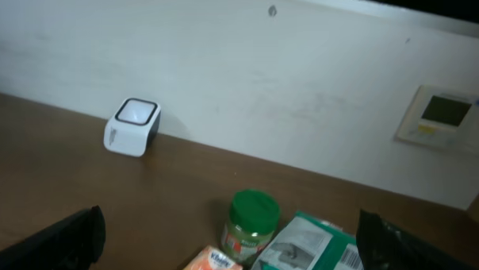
side shift to align with the green packet seen at 311,249: right by 4.3 inches
camera-to-green packet seen at 311,249 distance: 13.0 inches
the green-lidded jar seen at 254,210 lateral offset relative to the gripper: right by 1.5 inches
lateral correction for the small orange tissue pack seen at 210,263: left by 0.8 inches
TCP advance needed to reach the green-lidded jar seen at 254,210: 7.4 inches
